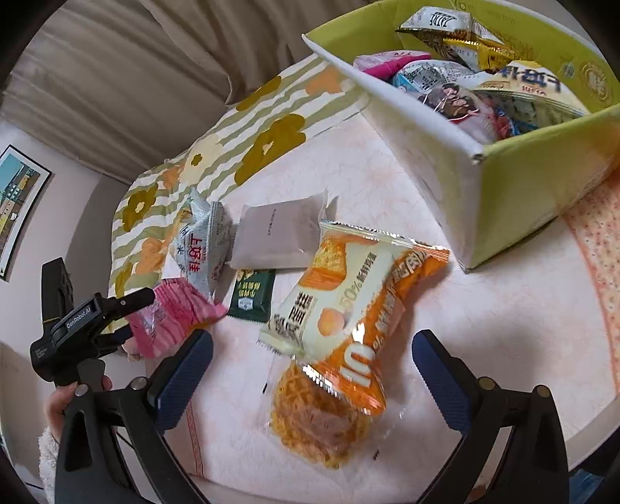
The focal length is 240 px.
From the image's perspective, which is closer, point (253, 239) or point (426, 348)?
point (426, 348)

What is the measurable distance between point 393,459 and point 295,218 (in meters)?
0.223

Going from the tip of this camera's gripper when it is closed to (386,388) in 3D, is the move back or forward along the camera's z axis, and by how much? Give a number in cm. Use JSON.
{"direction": "forward", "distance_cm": 2.3}

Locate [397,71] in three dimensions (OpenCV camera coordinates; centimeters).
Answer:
(8.1, -17.9, 15.7)

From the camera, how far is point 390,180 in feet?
0.707

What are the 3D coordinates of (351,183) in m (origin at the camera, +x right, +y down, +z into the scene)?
(0.043, -0.084, 0.238)

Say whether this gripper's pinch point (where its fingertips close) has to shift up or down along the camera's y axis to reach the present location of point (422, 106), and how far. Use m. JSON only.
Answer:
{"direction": "up", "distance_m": 0.098}

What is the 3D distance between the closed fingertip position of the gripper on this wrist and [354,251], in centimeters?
5.6

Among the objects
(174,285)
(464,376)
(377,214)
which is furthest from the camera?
(174,285)

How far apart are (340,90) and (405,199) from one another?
619mm

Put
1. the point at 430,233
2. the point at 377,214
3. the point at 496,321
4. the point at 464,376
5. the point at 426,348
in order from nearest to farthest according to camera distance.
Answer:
1. the point at 464,376
2. the point at 426,348
3. the point at 496,321
4. the point at 430,233
5. the point at 377,214

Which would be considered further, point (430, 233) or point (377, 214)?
point (377, 214)

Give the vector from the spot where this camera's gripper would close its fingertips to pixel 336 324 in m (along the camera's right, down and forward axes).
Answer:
(0.014, -0.001, 0.008)

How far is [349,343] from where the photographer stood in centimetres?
13.1

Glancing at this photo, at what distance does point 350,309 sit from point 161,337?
0.217 meters

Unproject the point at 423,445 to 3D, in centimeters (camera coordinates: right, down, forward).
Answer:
(8.2, 13.1, 12.0)

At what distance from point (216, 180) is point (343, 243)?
0.758 m

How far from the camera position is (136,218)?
0.937 metres

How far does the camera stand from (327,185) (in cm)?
25.4

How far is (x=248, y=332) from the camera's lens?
0.251 meters

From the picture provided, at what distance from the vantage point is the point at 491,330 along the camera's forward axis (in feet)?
0.426

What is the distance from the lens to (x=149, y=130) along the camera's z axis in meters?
1.059

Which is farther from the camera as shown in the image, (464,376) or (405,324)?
(405,324)

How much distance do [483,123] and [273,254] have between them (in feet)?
0.636

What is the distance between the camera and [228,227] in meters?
0.260

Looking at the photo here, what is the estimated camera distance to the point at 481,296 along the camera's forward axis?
143 mm

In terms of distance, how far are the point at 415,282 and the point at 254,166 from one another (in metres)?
0.643
